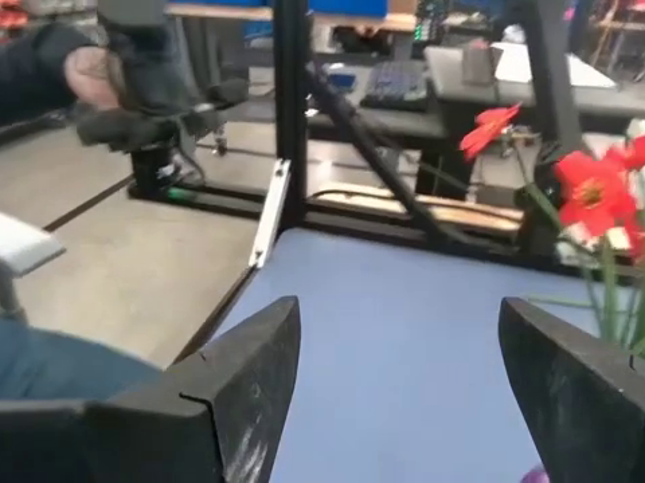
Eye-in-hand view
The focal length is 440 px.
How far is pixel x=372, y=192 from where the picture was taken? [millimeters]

approx. 732 mm

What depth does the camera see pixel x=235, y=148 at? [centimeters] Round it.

approx. 313 cm

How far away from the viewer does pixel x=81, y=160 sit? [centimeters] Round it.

approx. 295 cm

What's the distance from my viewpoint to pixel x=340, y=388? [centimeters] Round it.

approx. 42 cm

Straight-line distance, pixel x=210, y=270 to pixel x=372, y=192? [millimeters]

approx. 1374 mm

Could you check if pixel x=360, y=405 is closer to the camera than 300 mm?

nope

